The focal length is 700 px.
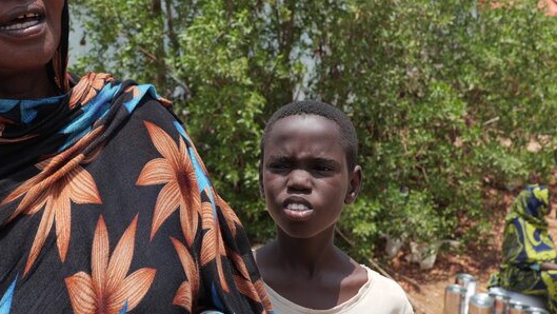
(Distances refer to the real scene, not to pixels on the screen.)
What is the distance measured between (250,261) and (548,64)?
607cm

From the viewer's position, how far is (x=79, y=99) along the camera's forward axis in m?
1.59

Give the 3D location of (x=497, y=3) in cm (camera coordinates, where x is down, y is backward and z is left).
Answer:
(-152, -706, -215)

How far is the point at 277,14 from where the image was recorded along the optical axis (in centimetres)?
575

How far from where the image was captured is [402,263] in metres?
6.78

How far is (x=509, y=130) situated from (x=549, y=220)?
7.54ft

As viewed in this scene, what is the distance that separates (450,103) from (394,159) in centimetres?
66

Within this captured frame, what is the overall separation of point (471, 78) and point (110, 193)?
5.48m

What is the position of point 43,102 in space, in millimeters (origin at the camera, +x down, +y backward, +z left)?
(-120, -1504, 522)

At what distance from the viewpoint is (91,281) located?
1.41 metres

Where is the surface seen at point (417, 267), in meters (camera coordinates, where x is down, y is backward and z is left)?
(1.03, -6.79, -1.30)

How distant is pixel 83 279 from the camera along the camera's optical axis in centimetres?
140

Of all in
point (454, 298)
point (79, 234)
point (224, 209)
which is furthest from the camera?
point (454, 298)

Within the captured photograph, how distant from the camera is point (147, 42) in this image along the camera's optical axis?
5.42 meters

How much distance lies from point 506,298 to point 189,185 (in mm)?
4415

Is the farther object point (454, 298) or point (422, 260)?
point (422, 260)

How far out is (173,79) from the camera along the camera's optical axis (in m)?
5.90

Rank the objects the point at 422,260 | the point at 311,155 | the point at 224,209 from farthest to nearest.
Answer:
the point at 422,260 > the point at 311,155 > the point at 224,209

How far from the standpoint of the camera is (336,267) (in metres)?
2.17

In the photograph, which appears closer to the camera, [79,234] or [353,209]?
[79,234]

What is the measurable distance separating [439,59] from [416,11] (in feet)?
3.37

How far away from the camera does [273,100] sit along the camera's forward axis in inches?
232
